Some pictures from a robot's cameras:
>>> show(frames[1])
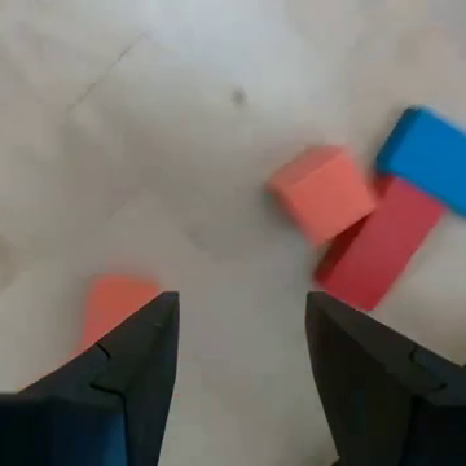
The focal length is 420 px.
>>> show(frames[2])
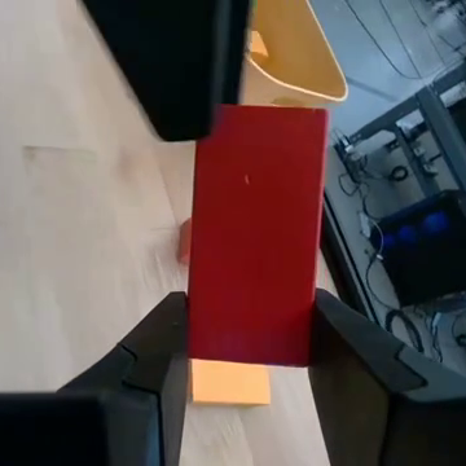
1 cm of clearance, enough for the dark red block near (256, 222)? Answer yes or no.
No.
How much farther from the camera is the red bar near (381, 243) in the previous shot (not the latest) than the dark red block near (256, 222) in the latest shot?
9.1 cm.
